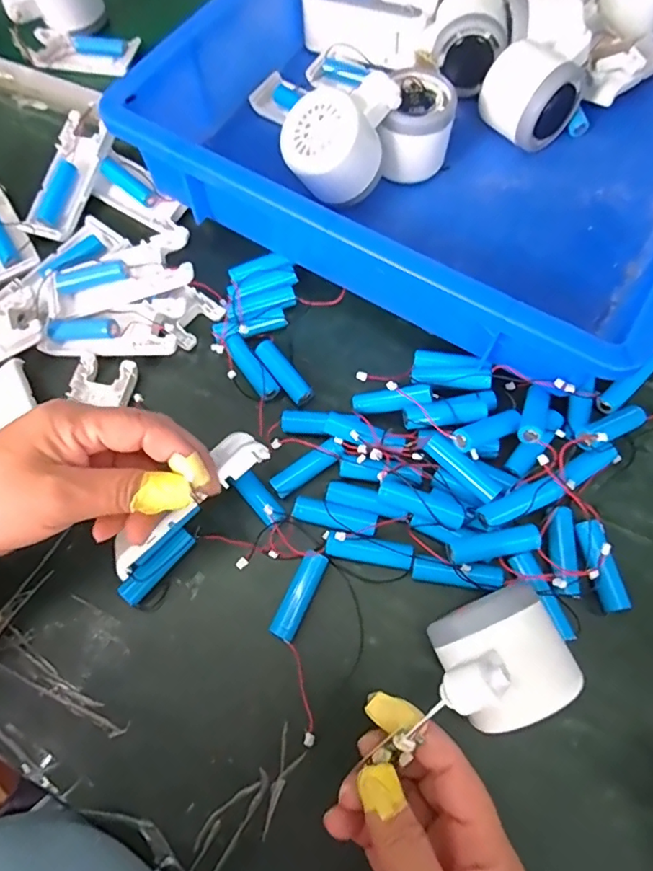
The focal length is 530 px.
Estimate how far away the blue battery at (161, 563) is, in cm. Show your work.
Opposite edges: (189, 532), (124, 601)
Actual size: about 5.6 cm
Size in pixels = sqrt((189 - 124)^2 + (601 - 532)^2) = 95 px
Depth = focal length * actual size / size in pixels = 530 * 5.6 / 95 = 31.2 cm
